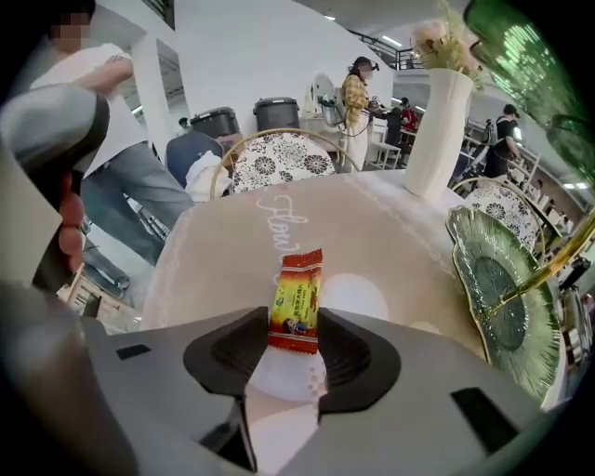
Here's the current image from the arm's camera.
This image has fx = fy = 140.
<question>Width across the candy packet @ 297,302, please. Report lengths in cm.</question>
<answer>My estimate is 3.6cm.</answer>
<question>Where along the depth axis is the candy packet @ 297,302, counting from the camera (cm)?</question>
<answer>Close to 10.5cm.</answer>
